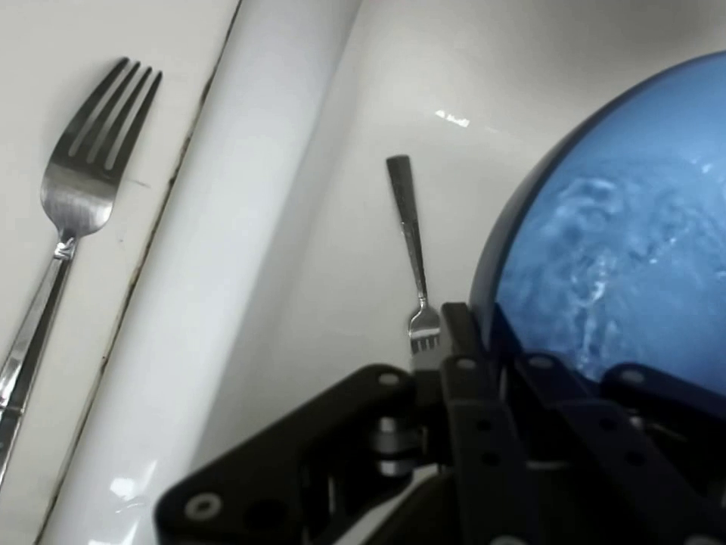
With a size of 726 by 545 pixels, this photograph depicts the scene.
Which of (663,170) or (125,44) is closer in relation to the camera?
(663,170)

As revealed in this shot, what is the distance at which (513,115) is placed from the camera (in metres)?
0.415

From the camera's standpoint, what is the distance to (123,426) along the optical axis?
0.745 feet

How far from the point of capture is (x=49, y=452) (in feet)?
0.761

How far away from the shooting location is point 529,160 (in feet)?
1.423

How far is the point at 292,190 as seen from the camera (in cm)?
24.0

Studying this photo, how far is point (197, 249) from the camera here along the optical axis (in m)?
0.229

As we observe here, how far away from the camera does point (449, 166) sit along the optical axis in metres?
0.428

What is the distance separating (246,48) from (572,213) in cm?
14.8

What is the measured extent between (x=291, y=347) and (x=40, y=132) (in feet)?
0.754

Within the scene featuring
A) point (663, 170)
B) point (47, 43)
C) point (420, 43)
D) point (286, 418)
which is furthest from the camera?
point (420, 43)

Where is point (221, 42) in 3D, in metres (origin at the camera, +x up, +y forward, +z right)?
(0.097, 0.234, -0.059)

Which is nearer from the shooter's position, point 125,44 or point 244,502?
point 244,502

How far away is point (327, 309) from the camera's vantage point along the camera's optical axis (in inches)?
16.35

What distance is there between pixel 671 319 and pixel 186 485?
16.4cm

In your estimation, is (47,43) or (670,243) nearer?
(670,243)

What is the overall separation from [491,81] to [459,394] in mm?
339

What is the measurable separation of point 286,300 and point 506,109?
0.216 meters

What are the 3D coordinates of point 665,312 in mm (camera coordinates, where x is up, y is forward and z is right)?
(-14, 184, 101)

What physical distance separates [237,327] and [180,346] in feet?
0.078

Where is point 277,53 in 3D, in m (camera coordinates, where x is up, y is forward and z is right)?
(0.091, 0.232, -0.035)

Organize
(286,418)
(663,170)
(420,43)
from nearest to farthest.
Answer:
(286,418)
(663,170)
(420,43)

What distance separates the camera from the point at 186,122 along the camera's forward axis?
23.3 centimetres
